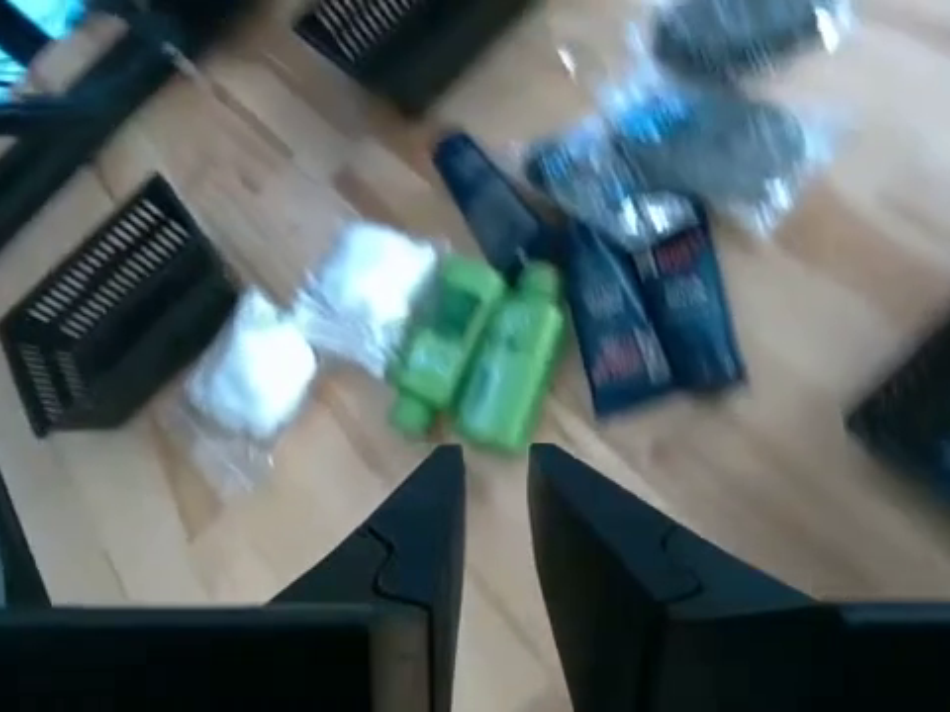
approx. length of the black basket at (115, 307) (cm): 16.2
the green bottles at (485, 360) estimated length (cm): 10.1
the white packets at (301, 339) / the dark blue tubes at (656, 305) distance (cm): 20.4
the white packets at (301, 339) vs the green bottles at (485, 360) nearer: green bottles
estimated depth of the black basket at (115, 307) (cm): 46.7
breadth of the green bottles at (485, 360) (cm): 4.0
